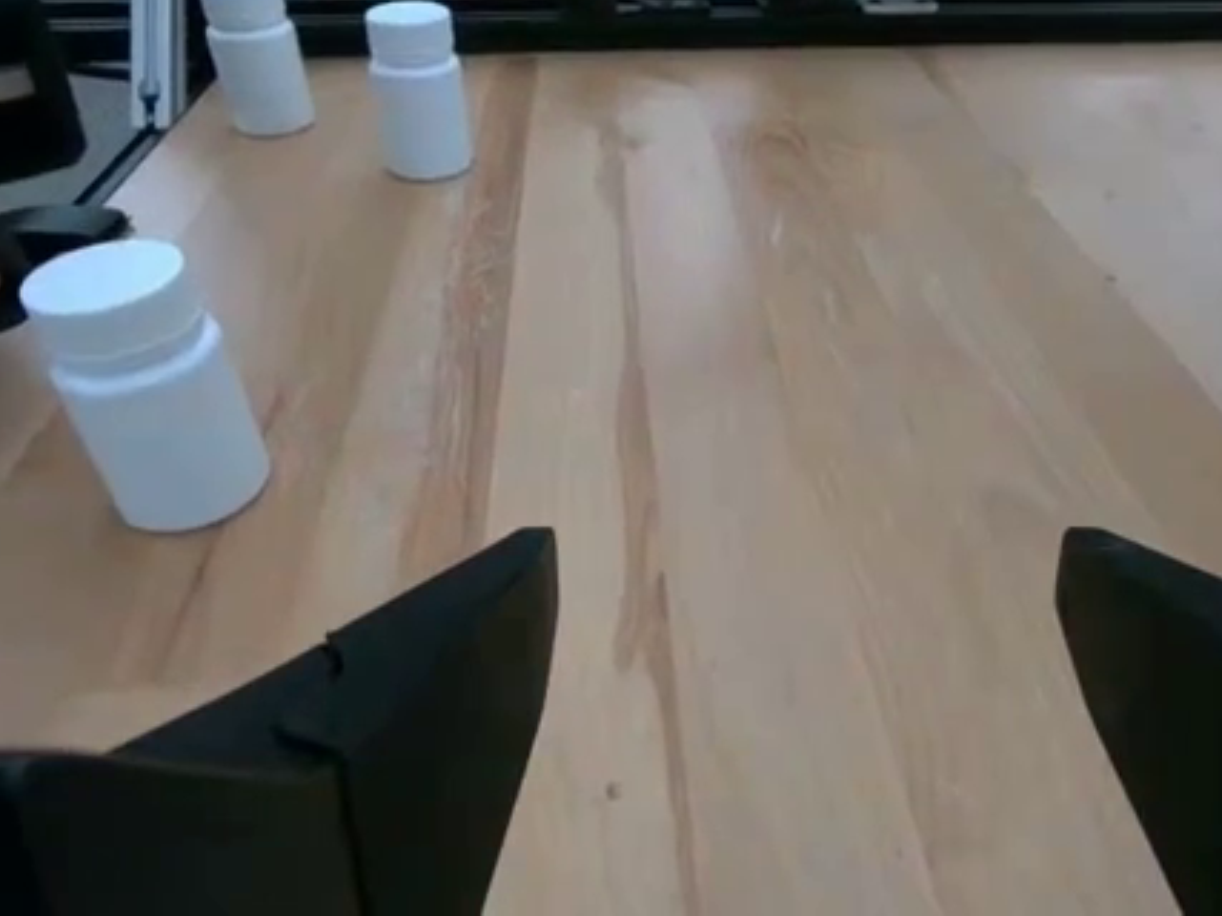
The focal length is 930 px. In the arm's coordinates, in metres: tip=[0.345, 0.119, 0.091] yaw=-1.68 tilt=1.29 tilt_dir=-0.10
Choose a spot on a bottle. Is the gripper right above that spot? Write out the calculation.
Bottle: at (127, 330)
Spot straight below the gripper: below the picture
Offset right in the picture ≈ -0.150 m
Offset up in the picture ≈ 0.108 m
Picture right, in the arm's axes = (cos(yaw), sin(yaw)) = (cos(-1.68), sin(-1.68)) = (-0.109, -0.994)
Picture up, in the arm's axes = (-sin(yaw), cos(yaw)) = (0.994, -0.109)
Move = offset right × picture right + offset up × picture up = -0.150 × (-0.109, -0.994) + 0.108 × (0.994, -0.109) = (0.124, 0.137) m
Goal = tip + move = (0.345, 0.119) + (0.124, 0.137) = (0.469, 0.256) m
Distance to move = √(0.124² + 0.137²) = 0.185 m
Lined up (within 0.02 m)? 0.185 ≥ 0.02, so no
